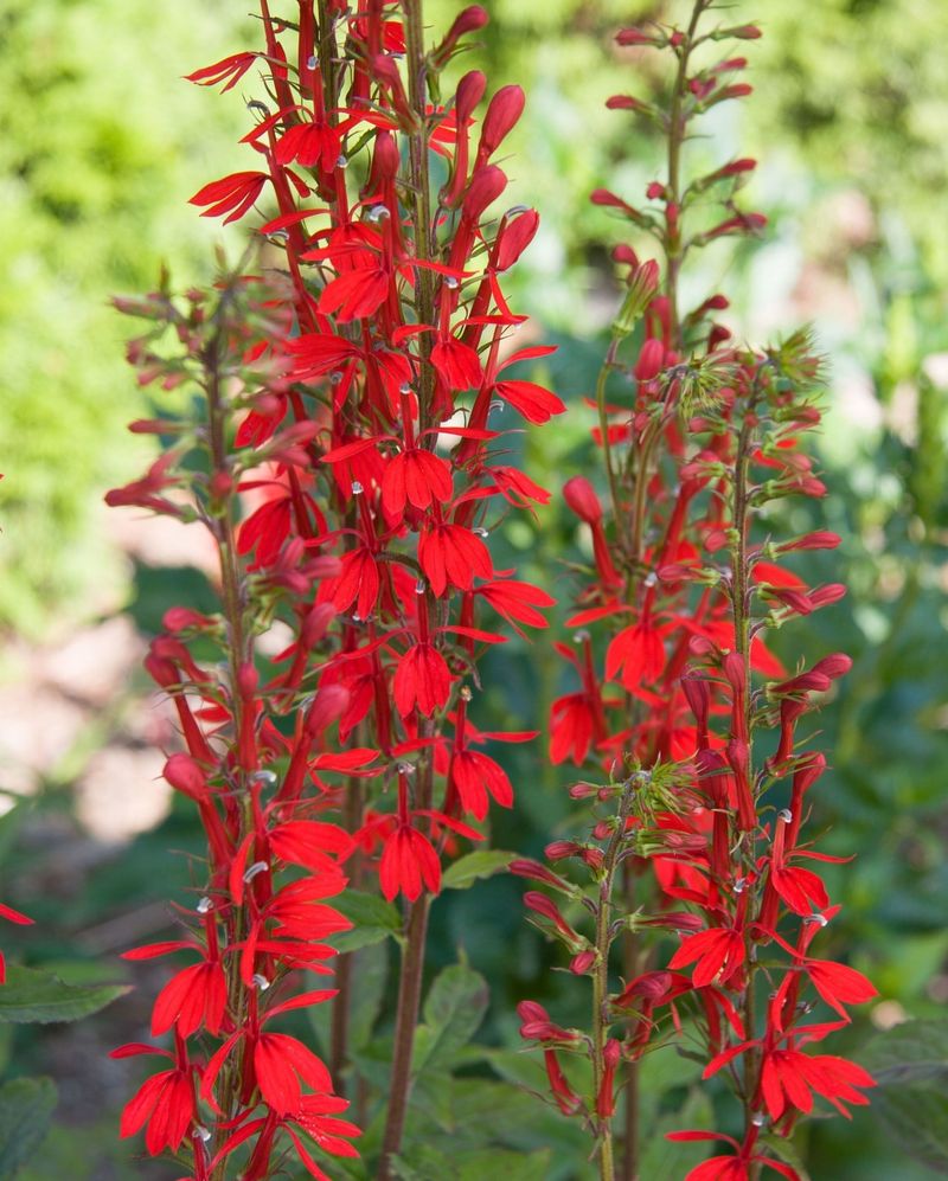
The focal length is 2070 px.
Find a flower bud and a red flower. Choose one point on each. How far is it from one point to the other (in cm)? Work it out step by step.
Flower bud: at (500, 120), depth ≈ 57.4 cm
Red flower: at (811, 1078), depth ≈ 53.5 cm
Difference in the image plane ≈ 26.9 cm
Depth difference = 57.4 - 53.5 = 3.9 cm
Distance = √(difference in the image plane² + depth difference²) = √(26.9² + 3.9²) = 27.2 cm
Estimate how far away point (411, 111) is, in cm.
55.0
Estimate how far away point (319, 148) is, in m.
0.557
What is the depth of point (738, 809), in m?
0.544
